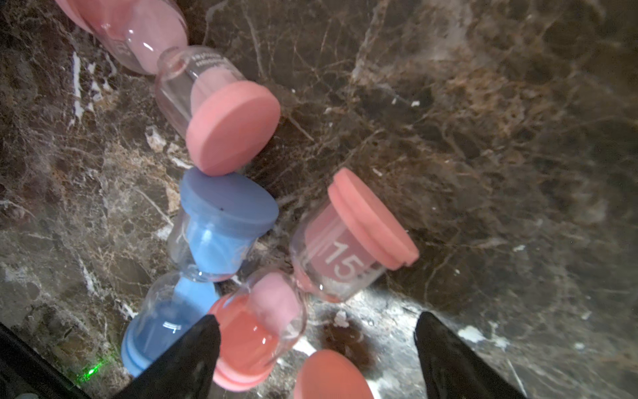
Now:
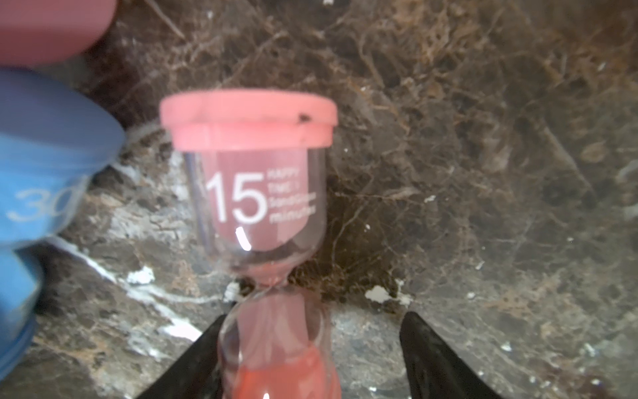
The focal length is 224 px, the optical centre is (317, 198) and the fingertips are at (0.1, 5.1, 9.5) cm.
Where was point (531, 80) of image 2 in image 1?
[621, 140]
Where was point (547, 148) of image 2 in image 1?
out of view
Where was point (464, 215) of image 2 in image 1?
[559, 264]
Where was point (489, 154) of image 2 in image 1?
[581, 207]
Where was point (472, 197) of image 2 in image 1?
[566, 247]
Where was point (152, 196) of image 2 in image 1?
[287, 243]
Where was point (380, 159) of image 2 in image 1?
[466, 215]
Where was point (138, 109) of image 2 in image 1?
[282, 187]
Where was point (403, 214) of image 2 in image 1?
[492, 262]
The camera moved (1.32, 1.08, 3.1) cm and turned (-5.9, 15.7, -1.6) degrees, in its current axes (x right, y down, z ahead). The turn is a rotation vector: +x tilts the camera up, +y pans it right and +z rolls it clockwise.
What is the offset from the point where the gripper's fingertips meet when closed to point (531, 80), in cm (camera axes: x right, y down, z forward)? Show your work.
In image 1: (621, 140)
Lens distortion: small
Without the rotation = (621, 140) rotated by (5.9, -15.7, 1.6) degrees = (498, 139)
Shift in y = 139 - 80 = 59 px
Pixels from centre = 139 - 198 = -59 px
Depth = (focal length * move down - pixels from centre * move ahead) / shift = (224 * 1.08 - (-59) * 3.1) / 59 = (241.92 - (-182.9)) / 59 = 424.82 / 59 = 7.2 cm
Right of the camera ≈ 6.9 cm
Down from the camera ≈ -3.5 cm
From the fingertips = (right, down, depth) - fingertips = (6.9, -3.5, 7.2) - (0.1, 5.1, 9.5) = (6.8, -8.6, -2.3) cm
Between the fingers? no
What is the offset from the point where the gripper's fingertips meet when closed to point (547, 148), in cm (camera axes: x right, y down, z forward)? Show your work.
In image 1: out of view, so can't triangulate
Depth ≈ 8.3 cm
Right of the camera ≈ 8.6 cm
Down from the camera ≈ -1.7 cm
From the fingertips = (right, down, depth) - fingertips = (8.6, -1.7, 8.3) - (0.1, 5.1, 9.5) = (8.5, -6.8, -1.2) cm
Between the fingers? no
